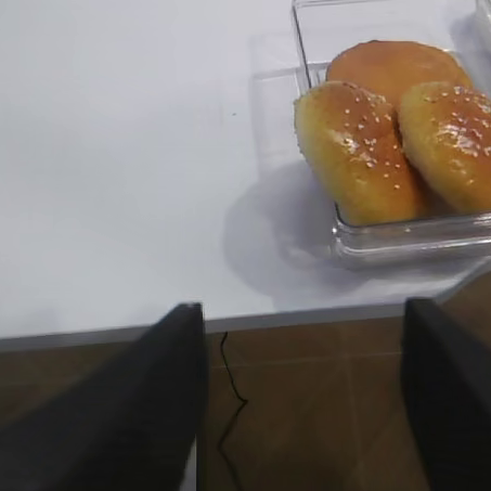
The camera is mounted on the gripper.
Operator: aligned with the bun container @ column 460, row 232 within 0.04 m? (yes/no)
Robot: No
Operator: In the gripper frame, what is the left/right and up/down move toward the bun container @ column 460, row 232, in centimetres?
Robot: 8.0 cm to the right, 2.3 cm down
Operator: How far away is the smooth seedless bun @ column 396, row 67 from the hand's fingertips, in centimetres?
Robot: Approx. 25.5 cm
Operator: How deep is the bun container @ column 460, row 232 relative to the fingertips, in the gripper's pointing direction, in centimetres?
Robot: Approx. 14.0 cm
